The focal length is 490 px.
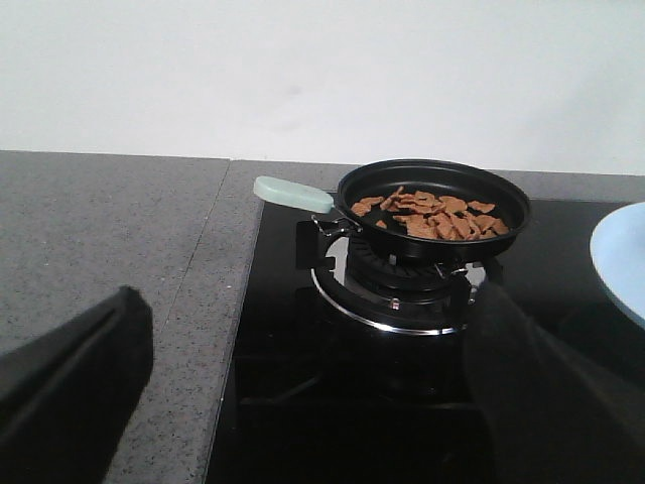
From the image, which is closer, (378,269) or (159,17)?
(378,269)

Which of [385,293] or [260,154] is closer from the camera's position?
[385,293]

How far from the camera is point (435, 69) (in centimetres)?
63.9

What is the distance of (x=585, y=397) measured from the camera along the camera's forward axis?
0.239 feet

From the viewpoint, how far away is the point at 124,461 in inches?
11.81

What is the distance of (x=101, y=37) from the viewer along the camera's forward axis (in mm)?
618

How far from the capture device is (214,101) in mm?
659

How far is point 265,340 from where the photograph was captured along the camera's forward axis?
1.272ft

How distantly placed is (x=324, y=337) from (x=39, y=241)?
313 mm

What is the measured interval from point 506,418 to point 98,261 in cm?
45.7

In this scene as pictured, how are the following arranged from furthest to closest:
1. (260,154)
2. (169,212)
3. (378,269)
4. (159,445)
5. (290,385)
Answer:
(260,154), (169,212), (378,269), (290,385), (159,445)

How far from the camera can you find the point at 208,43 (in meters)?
0.622

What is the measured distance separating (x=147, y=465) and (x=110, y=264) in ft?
0.732

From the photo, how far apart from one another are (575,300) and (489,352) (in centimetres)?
40.1

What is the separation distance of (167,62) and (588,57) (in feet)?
1.754

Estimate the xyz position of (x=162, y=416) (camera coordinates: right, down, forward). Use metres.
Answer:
(-0.106, 0.130, 0.328)

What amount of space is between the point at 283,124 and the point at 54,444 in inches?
24.69

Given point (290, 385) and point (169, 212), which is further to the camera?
point (169, 212)

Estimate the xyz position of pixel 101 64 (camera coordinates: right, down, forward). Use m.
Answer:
(-0.283, -0.198, 0.634)

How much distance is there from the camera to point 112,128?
2.218 ft

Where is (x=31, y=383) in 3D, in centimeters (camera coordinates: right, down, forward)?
(-4.0, 2.2, 6.8)

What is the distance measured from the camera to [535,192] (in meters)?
0.652

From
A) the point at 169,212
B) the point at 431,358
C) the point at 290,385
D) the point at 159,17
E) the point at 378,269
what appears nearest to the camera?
the point at 290,385
